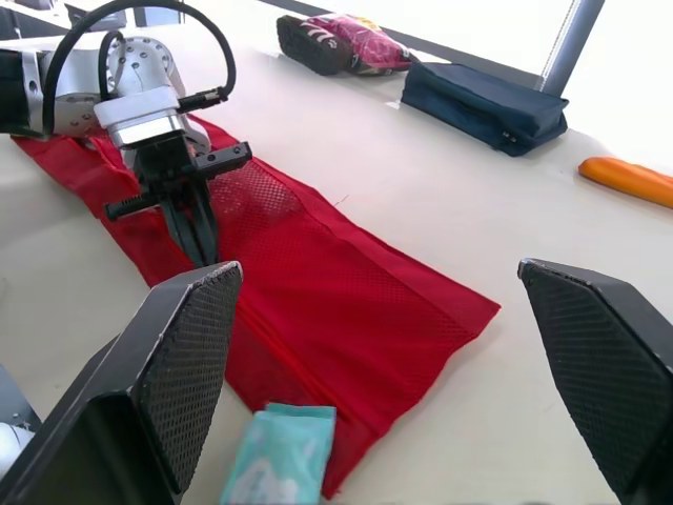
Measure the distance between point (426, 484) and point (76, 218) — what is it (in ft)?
1.13

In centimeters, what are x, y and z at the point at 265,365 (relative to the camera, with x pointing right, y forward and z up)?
(-4.4, 26.5, -7.4)

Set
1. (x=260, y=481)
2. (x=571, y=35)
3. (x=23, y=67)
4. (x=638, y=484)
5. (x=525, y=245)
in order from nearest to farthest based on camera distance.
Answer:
(x=638, y=484), (x=260, y=481), (x=23, y=67), (x=525, y=245), (x=571, y=35)

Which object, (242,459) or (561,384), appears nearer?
(561,384)

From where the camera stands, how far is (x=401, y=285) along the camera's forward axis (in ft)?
1.09

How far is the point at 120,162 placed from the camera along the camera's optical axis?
16.01 inches

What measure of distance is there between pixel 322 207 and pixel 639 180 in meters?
0.43

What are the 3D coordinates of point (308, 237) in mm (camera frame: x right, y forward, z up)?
(-22, 361, 13)

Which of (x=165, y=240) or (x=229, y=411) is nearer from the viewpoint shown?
(x=229, y=411)

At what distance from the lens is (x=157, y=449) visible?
0.201ft

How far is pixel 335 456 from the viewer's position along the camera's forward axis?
0.23 meters

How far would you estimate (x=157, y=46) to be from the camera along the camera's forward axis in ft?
1.04

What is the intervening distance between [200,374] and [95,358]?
0.02m

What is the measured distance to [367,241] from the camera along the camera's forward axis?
1.213 ft

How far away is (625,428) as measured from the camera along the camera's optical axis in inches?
2.60

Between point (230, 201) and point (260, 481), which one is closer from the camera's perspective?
point (260, 481)

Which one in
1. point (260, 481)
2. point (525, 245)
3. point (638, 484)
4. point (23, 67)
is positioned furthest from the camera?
point (525, 245)

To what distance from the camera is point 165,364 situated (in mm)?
64

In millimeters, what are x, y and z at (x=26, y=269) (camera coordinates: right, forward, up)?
(-232, 307, -14)

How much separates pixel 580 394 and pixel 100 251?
0.34 meters

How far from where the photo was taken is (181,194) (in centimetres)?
31.7

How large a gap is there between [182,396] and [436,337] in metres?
0.25

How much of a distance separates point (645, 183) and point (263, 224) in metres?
0.50
